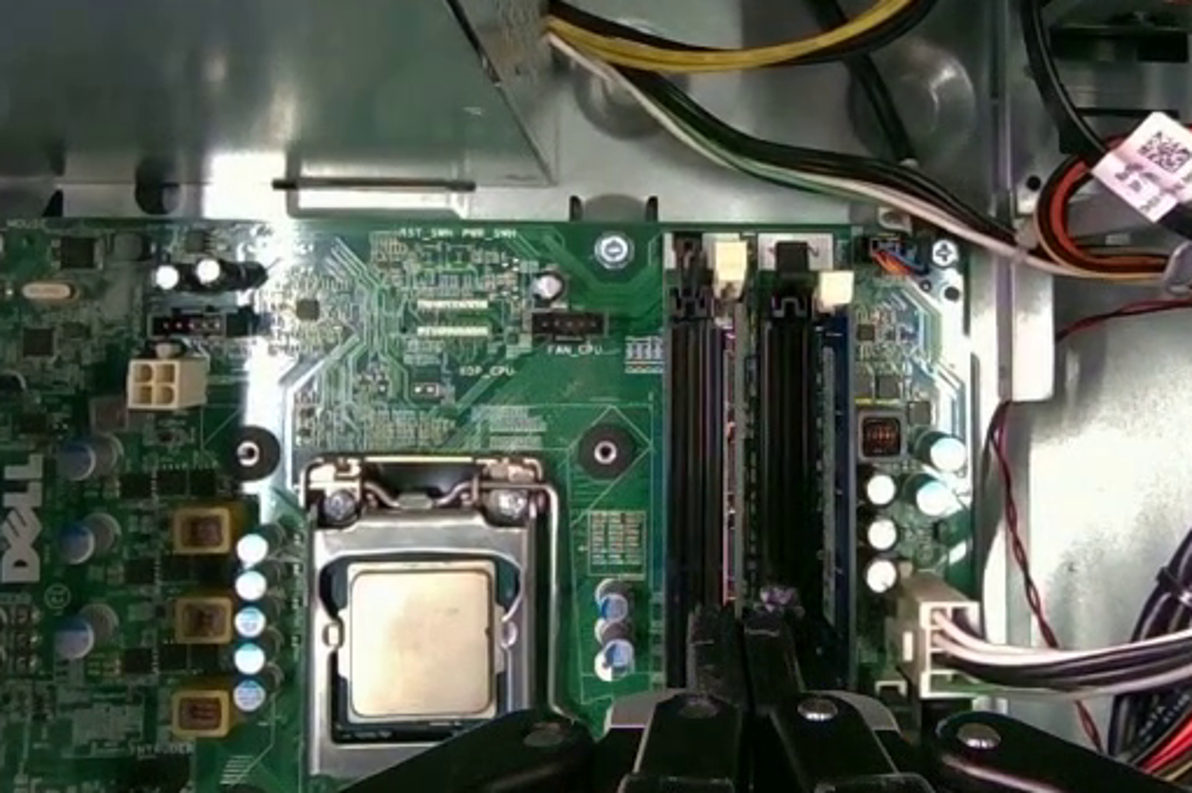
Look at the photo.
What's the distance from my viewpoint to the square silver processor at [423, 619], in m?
0.190m
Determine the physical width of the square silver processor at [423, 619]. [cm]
3.0cm
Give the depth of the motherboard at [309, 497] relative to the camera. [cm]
19.2cm
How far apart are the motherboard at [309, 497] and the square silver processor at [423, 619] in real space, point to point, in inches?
1.4in
